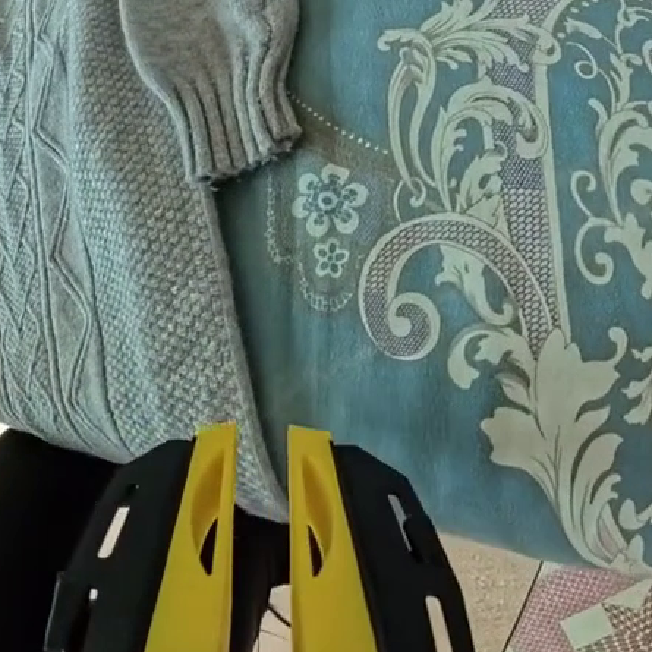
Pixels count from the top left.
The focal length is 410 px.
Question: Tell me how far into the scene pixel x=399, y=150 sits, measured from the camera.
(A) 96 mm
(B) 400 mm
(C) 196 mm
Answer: C

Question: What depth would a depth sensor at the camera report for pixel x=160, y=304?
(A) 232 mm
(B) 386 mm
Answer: A

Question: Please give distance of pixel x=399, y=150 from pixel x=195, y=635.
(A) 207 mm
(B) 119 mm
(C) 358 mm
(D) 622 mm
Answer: A

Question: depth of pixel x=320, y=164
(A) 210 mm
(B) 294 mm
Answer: A

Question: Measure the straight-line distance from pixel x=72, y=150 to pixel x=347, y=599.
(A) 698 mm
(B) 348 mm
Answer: B

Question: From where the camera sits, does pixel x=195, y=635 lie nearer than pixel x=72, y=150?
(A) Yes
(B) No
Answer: A

